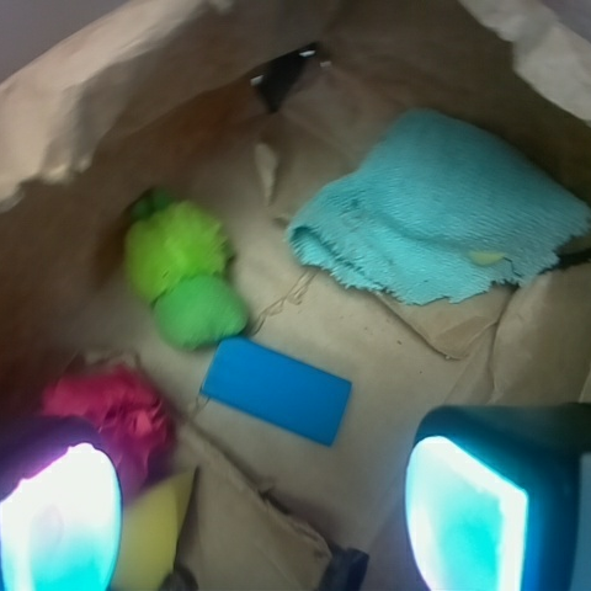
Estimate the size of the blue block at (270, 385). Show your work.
True size ≈ 6.1 cm
Endpoints: (212, 362), (341, 415)
Size in pixels = √((341 - 212)² + (415 - 362)²) = 139 px
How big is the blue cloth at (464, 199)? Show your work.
True size ≈ 8.2 cm
Endpoints: (374, 290), (515, 149)
Size in pixels = √((515 - 374)² + (290 - 149)²) = 199 px
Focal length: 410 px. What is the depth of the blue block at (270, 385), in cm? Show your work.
Distance = focal length × true size / size in pixels = 410 × 6.1 / 139 = 18.0 cm
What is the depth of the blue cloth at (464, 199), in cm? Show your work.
Distance = focal length × true size / size in pixels = 410 × 8.2 / 199 = 16.9 cm
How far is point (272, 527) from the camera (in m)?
0.17
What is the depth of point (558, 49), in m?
0.10
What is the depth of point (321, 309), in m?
0.20
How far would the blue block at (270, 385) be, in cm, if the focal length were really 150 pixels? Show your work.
Distance = focal length × true size / size in pixels = 150 × 6.1 / 139 = 6.6 cm
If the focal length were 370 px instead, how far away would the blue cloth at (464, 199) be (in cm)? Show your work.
Distance = focal length × true size / size in pixels = 370 × 8.2 / 199 = 15.2 cm
